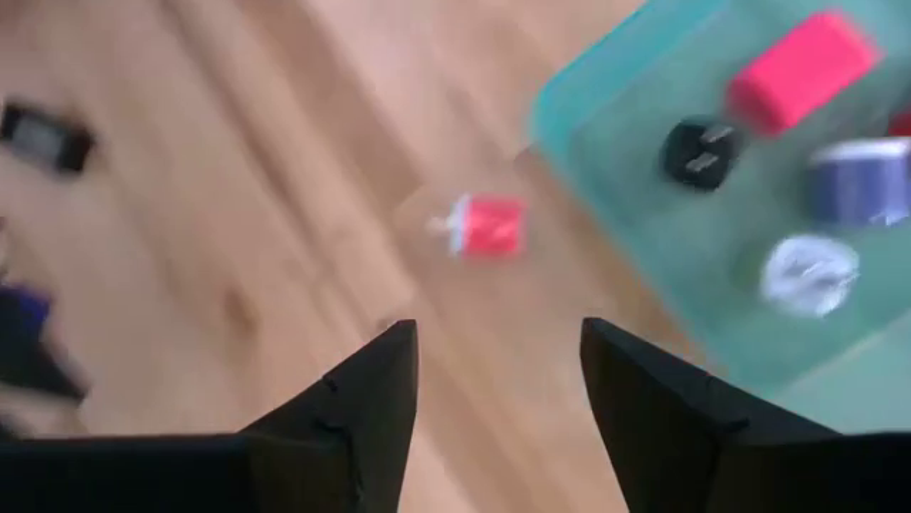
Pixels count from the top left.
Prompt: From the camera's viewpoint, would 'go right of the small red-and-white plug-like block at 484,225' be a good hint for finding the purple block at 859,180?
Response: yes

Prompt: If you're looking at the red oblong block at 800,64 in the image and want to look at the small red-and-white plug-like block at 484,225 next, which way do you shift your gaze, right or left?
Response: left

Prompt: Printing this photo line by line beginning at the top, would the red oblong block at 800,64 start printing earlier than the small red-and-white plug-like block at 484,225?
Response: yes

Prompt: If someone looks at a mirrored copy of this photo, which side, right or left, should they search for the red oblong block at 800,64?
Response: left

Prompt: Using top-left origin pixel coordinates, which of the red oblong block at 800,64 or the small red-and-white plug-like block at 484,225 has the maximum vertical coordinate?
Response: the small red-and-white plug-like block

